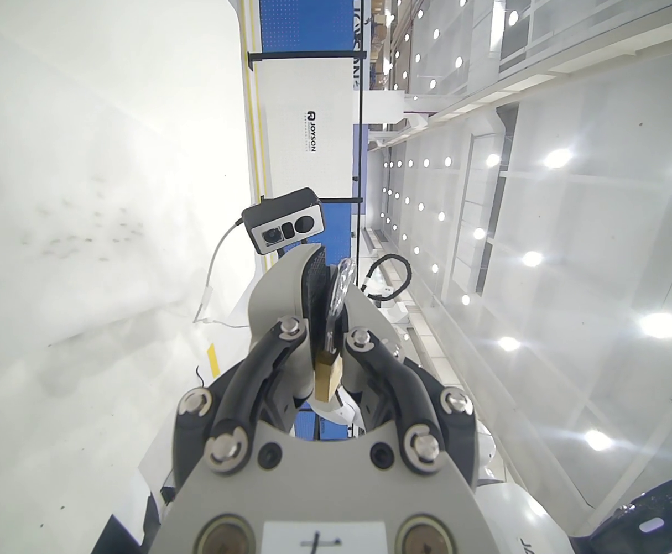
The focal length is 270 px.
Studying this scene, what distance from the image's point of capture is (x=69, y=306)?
7.66 inches

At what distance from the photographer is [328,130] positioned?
8.293ft

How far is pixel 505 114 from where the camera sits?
693.0 cm

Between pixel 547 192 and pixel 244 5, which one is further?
pixel 547 192

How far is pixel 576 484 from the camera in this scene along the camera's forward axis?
18.699 feet

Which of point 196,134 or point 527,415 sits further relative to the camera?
point 527,415

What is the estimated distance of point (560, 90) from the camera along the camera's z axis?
5.28 metres

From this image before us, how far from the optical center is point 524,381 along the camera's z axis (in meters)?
7.06

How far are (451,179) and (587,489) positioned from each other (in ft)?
30.09

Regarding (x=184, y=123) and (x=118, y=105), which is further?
(x=184, y=123)

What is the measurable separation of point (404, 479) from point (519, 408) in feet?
31.23

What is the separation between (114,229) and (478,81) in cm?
954.9

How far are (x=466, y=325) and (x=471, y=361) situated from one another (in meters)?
1.19

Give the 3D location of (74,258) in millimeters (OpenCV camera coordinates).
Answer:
(-207, -14, 195)

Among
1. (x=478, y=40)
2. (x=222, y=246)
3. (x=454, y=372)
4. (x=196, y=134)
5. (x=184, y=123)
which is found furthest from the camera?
(x=454, y=372)

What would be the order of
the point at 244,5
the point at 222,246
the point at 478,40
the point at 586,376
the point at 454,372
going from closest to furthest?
the point at 222,246 < the point at 244,5 < the point at 586,376 < the point at 478,40 < the point at 454,372

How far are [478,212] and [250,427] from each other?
9.48m

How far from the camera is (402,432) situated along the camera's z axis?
0.07 meters

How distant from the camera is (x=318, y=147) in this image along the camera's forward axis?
101.93 inches

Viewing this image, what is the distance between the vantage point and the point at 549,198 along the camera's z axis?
598.2 cm

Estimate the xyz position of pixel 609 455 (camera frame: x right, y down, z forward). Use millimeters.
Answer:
(5709, 3738, 5022)

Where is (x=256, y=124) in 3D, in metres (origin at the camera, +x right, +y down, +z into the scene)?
(-0.773, -1.494, 2.511)

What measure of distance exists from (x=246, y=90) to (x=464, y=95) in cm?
788.3
